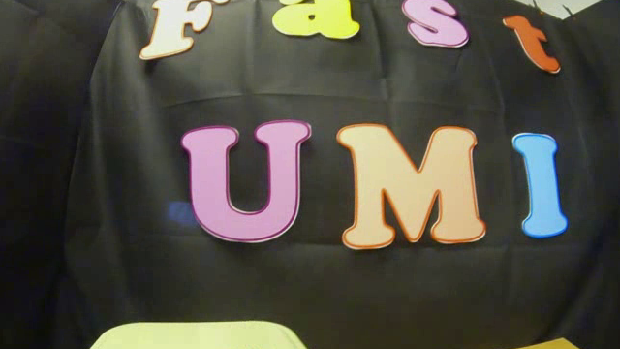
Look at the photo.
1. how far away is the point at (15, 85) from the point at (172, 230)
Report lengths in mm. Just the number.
561
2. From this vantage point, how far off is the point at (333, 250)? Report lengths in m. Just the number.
0.653
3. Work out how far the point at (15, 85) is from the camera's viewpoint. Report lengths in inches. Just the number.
16.1
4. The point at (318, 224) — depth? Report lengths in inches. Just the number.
26.0
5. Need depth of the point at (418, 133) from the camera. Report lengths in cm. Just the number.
67.5
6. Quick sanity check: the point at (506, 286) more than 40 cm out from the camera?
yes
